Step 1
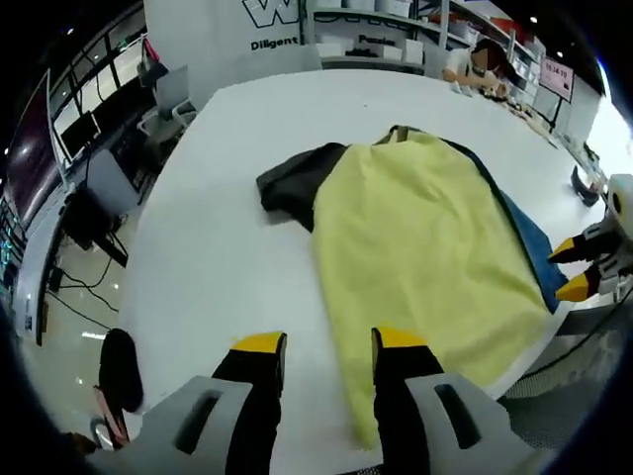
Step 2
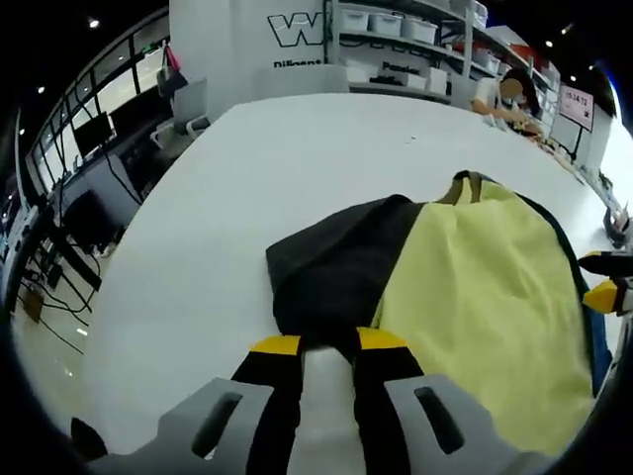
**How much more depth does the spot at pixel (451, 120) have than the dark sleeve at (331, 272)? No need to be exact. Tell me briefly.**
Estimated 0.40 m.

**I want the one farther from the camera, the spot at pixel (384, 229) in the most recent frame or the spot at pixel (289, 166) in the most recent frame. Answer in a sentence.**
It's the spot at pixel (289, 166) in the most recent frame.

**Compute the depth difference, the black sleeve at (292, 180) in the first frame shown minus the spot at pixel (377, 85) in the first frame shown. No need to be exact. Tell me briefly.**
Something like -0.34 m.

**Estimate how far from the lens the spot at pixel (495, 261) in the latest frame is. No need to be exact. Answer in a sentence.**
I'd say 0.14 m.

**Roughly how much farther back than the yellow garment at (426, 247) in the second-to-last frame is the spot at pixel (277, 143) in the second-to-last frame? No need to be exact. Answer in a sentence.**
The spot at pixel (277, 143) in the second-to-last frame is 0.13 m farther back.

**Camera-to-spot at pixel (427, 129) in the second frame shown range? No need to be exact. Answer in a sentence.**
It's roughly 0.41 m from the lens.

